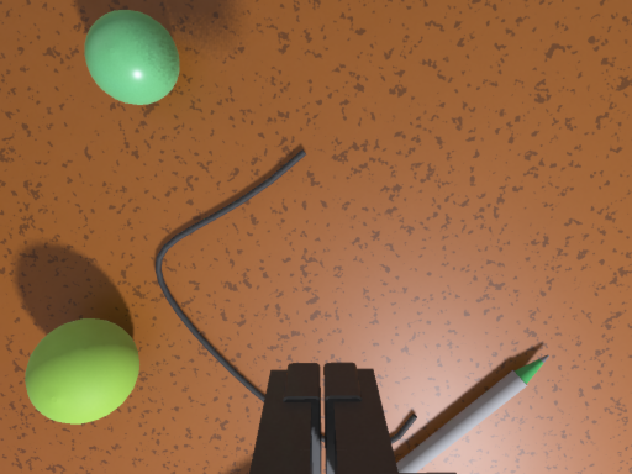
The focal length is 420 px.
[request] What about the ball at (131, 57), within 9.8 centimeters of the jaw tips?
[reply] no
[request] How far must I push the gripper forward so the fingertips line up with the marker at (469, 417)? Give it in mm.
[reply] 114 millimeters.
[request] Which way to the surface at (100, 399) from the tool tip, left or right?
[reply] left
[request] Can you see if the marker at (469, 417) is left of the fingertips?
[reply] no
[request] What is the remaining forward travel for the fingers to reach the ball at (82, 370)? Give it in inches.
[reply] It's 3 inches.
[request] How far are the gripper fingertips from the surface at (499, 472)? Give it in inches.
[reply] About 9 inches from the surface at (499, 472).
